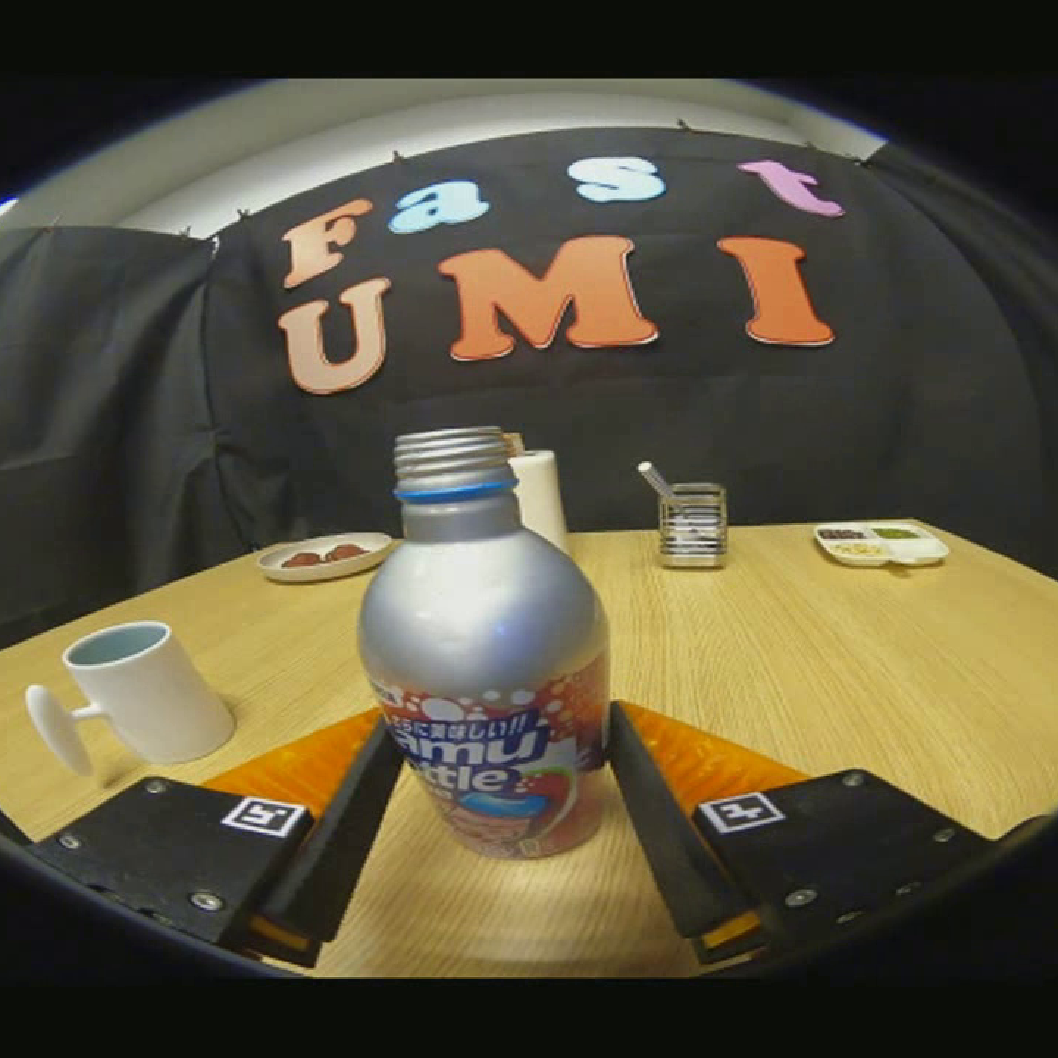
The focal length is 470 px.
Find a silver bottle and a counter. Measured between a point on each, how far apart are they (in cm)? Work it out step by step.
Silver bottle: pixel (485, 647), depth ≈ 10.2 cm
Counter: pixel (861, 661), depth ≈ 23.0 cm
Offset in the image plane ≈ 25.7 cm
Depth offset = 23.0 − 10.2 = 12.8 cm
Total distance = √(offset in the image plane² + depth offset²) = √(25.7² + 12.8²) = 28.7 cm
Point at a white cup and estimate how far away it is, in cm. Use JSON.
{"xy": [147, 691], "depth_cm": 19.9}
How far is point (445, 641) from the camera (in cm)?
10.3
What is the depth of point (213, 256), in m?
0.922
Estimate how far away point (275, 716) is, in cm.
27.6
